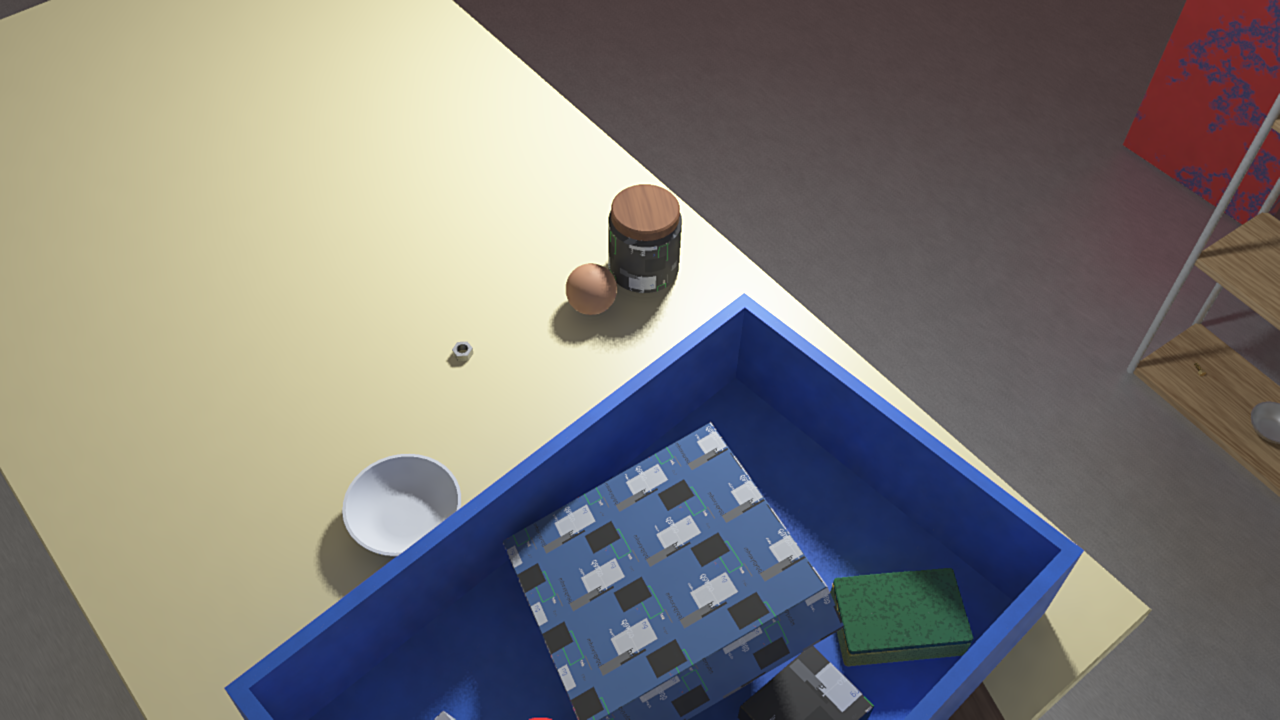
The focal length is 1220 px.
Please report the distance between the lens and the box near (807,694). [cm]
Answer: 106 cm.
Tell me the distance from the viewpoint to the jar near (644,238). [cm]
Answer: 130 cm.
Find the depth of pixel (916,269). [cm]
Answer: 252 cm.
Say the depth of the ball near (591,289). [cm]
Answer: 131 cm.
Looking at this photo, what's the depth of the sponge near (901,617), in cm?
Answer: 110 cm.
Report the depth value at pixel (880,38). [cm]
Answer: 297 cm.
